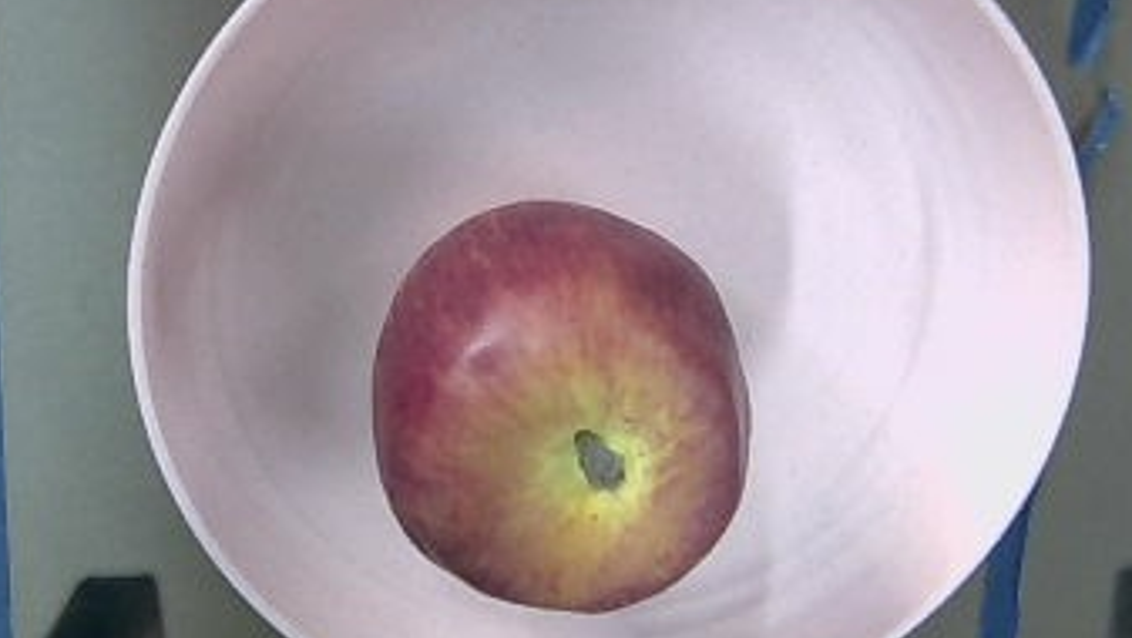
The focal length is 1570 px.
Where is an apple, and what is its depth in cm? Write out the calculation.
Pixel: (562, 411)
Endpoints: (560, 203), (560, 609)
Apparent size = 609 - 203 = 406 px
Actual size ≈ 7.7 cm
Depth = focal length × actual size / apparent size = 1570 × 7.7 / 406 = 29.8 cm
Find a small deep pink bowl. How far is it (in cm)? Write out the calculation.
Pixel: (680, 31)
Endpoints: (129, 288), (1086, 288)
Apparent size = 1086 - 129 = 957 px
Actual size ≈ 19.4 cm
Depth = focal length × actual size / apparent size = 1570 × 19.4 / 957 = 31.8 cm
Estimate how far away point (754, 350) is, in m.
0.35
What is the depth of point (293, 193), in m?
0.33
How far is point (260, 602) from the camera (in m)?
0.33
